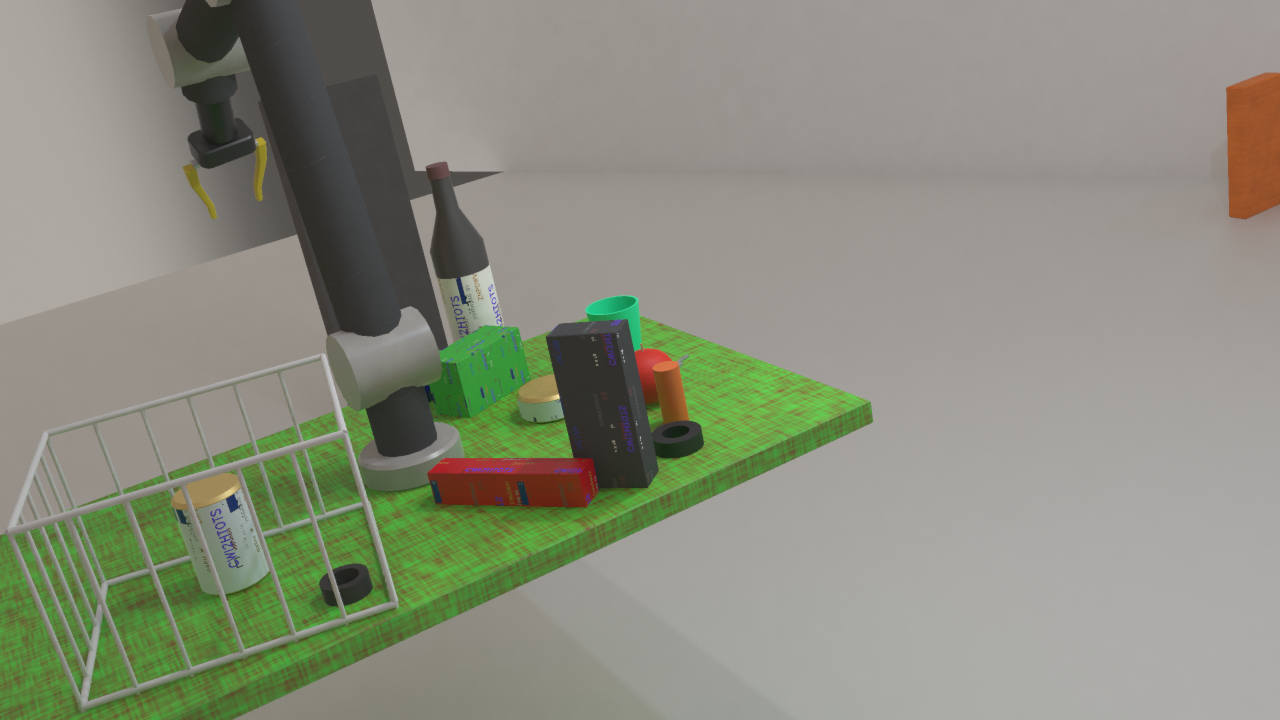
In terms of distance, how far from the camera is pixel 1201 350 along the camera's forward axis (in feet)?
9.395

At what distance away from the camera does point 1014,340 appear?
312.2 cm

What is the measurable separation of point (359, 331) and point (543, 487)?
28.5 centimetres

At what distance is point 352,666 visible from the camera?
7.554 feet

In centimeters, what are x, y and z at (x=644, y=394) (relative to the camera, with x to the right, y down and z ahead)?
(0.6, 4.2, 153.0)

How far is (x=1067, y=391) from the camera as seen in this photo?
2.799 meters

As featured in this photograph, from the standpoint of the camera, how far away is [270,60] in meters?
1.356

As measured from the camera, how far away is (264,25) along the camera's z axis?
134.8 cm

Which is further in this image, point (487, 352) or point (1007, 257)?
point (1007, 257)

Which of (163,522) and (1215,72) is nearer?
(163,522)

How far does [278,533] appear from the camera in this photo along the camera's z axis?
1410 millimetres

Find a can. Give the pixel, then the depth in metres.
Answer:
(221, 534), 1.273 metres

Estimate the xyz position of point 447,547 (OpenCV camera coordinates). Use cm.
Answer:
(-20.1, 19.6, 130.6)

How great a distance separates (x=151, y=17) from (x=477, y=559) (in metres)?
0.836

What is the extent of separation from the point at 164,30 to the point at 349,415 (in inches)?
21.68

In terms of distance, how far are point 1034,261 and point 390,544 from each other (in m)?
2.737

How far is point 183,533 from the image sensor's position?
50.44 inches

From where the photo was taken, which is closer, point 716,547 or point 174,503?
point 174,503
